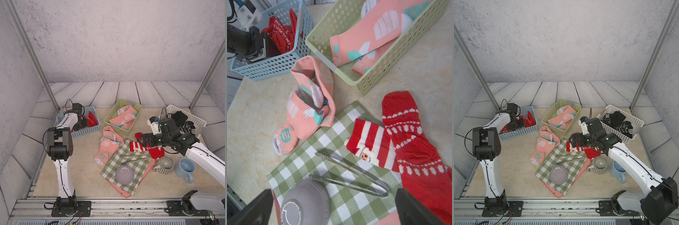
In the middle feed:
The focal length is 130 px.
- In this image, is the checked cloth at 333,136 less than 40 centimeters from the tips of the fingers? Write 1 for yes and 0 for no.
- 1
- tool tip to the green basket at 363,85, in tool frame
Tell me briefly.
- The move is 6.1 centimeters right, 2.7 centimeters up and 21.9 centimeters forward.
